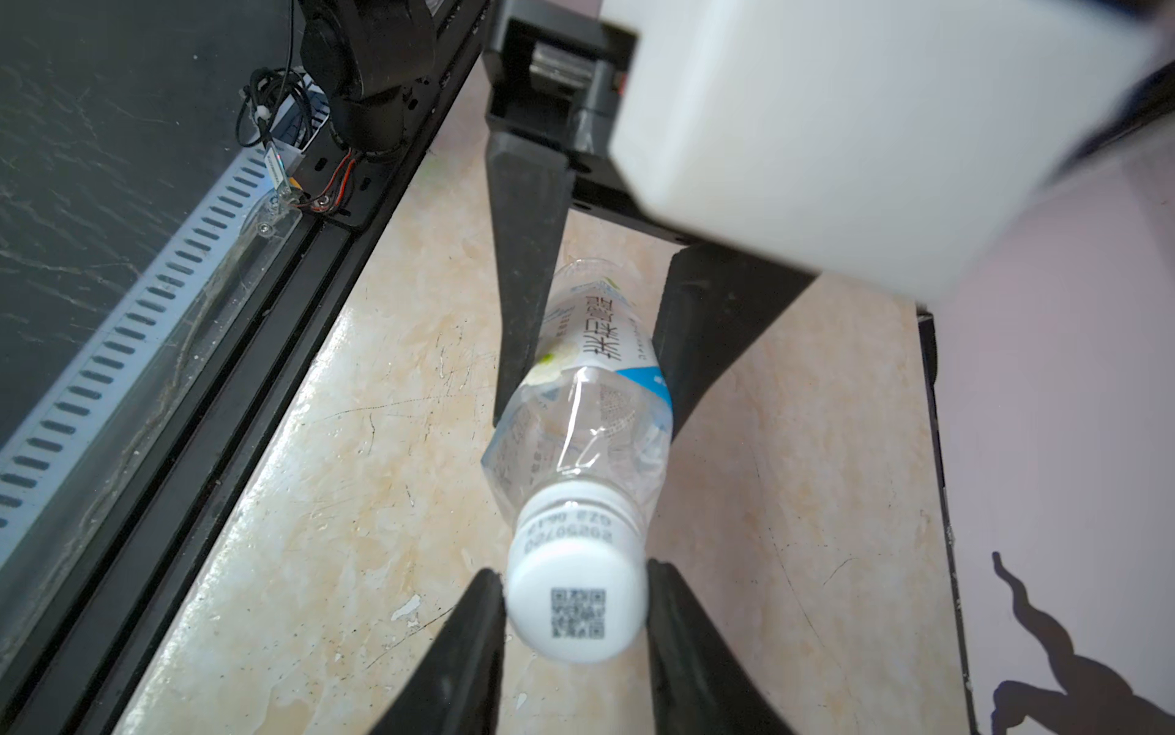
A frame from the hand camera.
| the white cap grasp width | 29 millimetres |
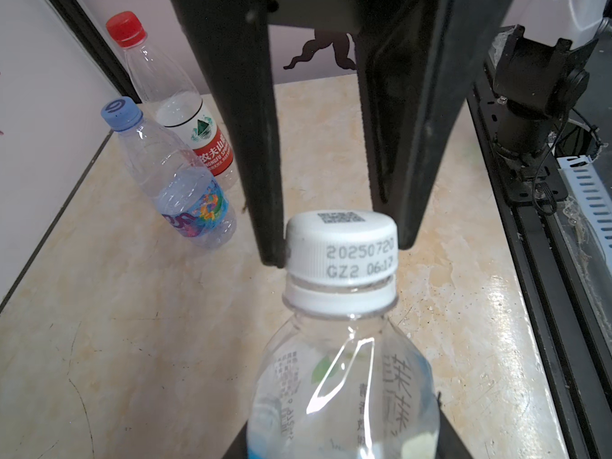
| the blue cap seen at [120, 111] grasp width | 31 millimetres |
